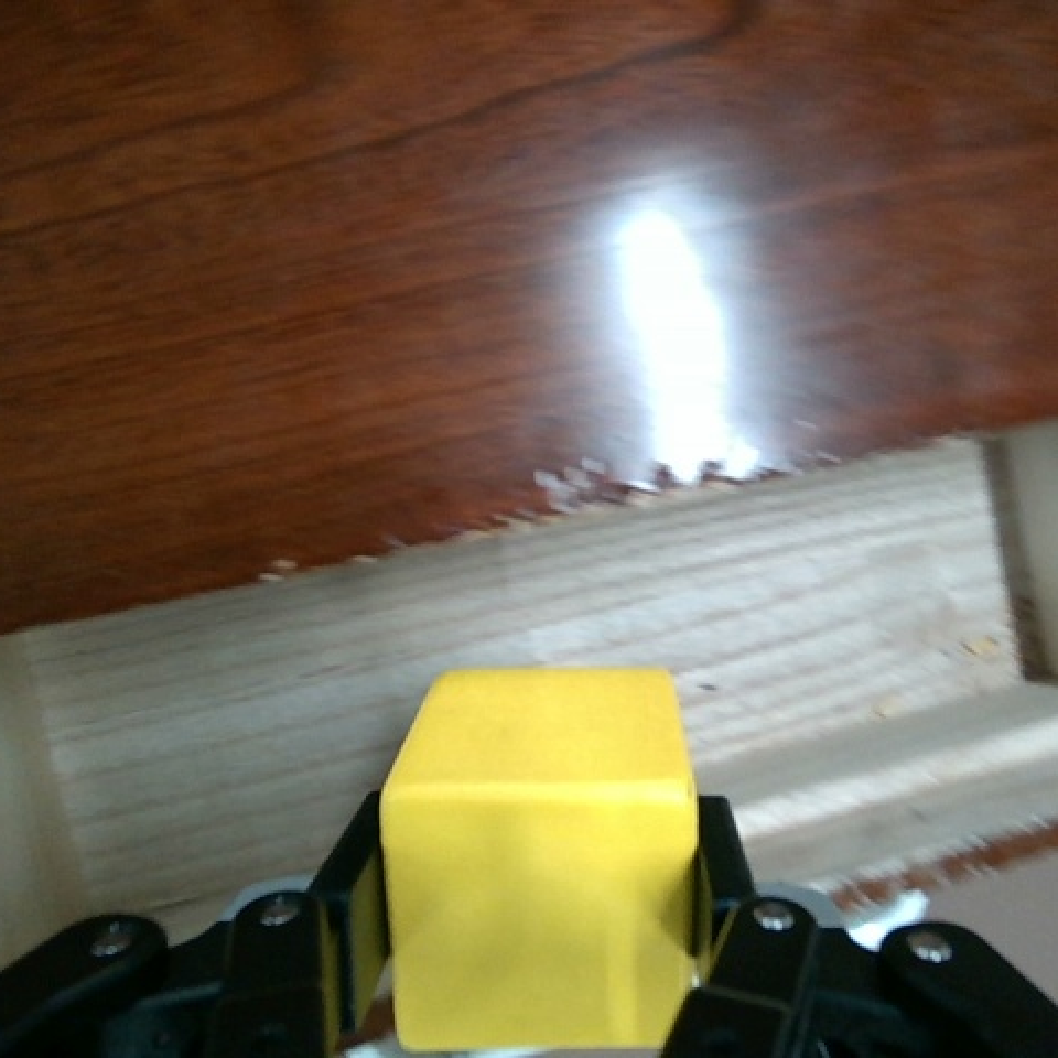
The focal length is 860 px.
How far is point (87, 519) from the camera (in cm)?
15.5
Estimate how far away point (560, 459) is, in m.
0.167
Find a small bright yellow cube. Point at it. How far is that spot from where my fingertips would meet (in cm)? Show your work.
Where the fingertips would meet: pixel (553, 843), depth ≈ 16.4 cm
Small bright yellow cube: pixel (538, 849), depth ≈ 13.3 cm
Ahead = object depth - fingertip depth = 13.3 - 16.4 = -3.1 cm
Right of the fingertips ≈ 0.0 cm
Down from the fingertips ≈ -1.0 cm
Total distance = √(ahead² + right² + down²) = √((-3.1)² + 0.0² + (-1.0)²) = 3.3 cm
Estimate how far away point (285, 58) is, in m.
0.161
